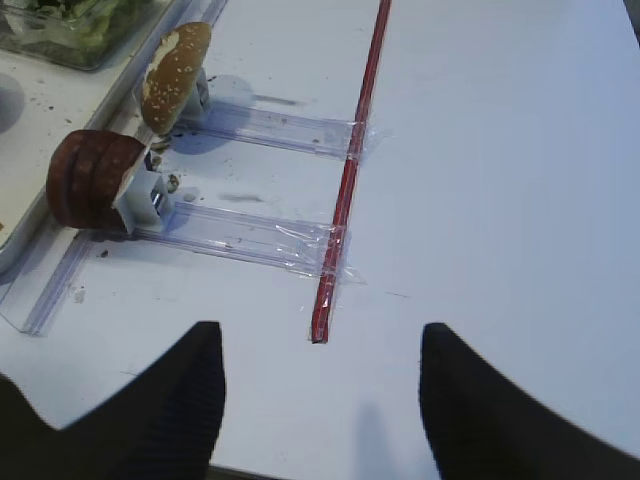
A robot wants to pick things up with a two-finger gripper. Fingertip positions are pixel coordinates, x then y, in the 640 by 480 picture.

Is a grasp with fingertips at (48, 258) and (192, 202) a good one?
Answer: No

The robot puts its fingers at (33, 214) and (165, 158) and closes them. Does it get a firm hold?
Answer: Yes

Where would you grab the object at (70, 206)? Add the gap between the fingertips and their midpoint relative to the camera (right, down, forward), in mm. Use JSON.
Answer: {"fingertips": [[32, 214], [172, 164]], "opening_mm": 88, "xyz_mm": [-139, -23, 315]}

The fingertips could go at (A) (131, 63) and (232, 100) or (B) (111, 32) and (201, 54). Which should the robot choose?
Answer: A

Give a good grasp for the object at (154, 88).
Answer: [[140, 70], [220, 94]]

